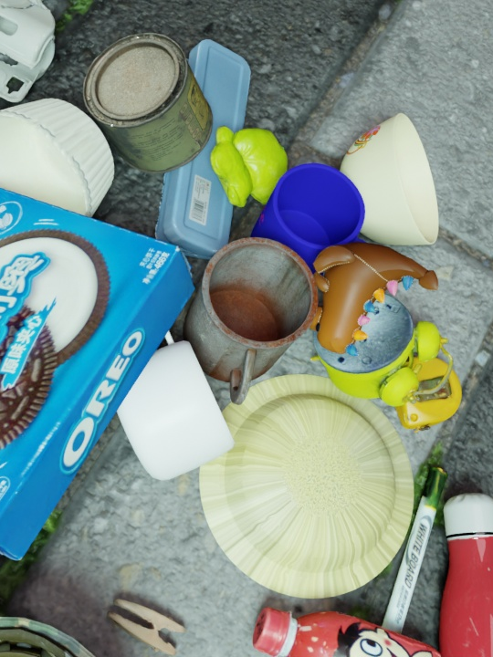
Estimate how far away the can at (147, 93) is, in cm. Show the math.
Edges: (115, 42), (178, 167)
True size ≈ 11.7 cm
Size in pixels = sqrt((178 - 115)^2 + (167 - 42)^2) = 140 px
Focal length ≈ 840 px
Depth = focal length * true size / size in pixels = 840 * 11.7 / 140 = 70.2 cm
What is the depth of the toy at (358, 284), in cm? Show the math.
Edges: (314, 283), (438, 283)
True size ≈ 9.6 cm
Size in pixels = 438 - 314 = 124 px
Depth = focal length * true size / size in pixels = 840 * 9.6 / 124 = 65.0 cm
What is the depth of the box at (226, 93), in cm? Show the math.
Edges: (222, 47), (188, 256)
True size ≈ 19.4 cm
Size in pixels = sqrt((222 - 188)^2 + (256 - 47)^2) = 212 px
Depth = focal length * true size / size in pixels = 840 * 19.4 / 212 = 76.9 cm
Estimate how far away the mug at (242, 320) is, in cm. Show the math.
Edges: (305, 261), (203, 371)
True size ≈ 11.9 cm
Size in pixels = sqrt((305 - 203)^2 + (371 - 261)^2) = 150 px
Depth = focal length * true size / size in pixels = 840 * 11.9 / 150 = 66.6 cm
